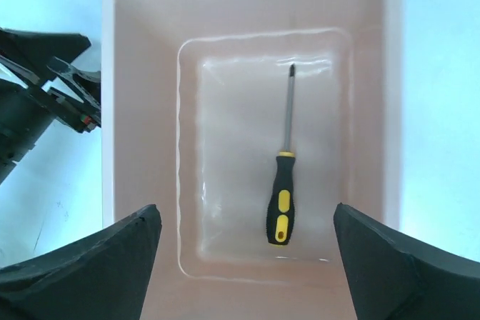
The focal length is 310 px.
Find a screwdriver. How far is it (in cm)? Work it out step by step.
Pixel: (281, 206)
Edges: (278, 244), (291, 65)
Apparent span = sqrt((291 - 278)^2 + (244 - 65)^2) = 179 px
True span: about 19.6 cm
Distance from the camera = focal length * true span / apparent span = 310 * 19.6 / 179 = 33.9 cm
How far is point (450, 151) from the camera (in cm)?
31.4
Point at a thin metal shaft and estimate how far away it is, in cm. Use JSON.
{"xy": [291, 70], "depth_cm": 33.8}
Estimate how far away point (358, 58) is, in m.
0.293
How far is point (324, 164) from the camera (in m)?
0.336
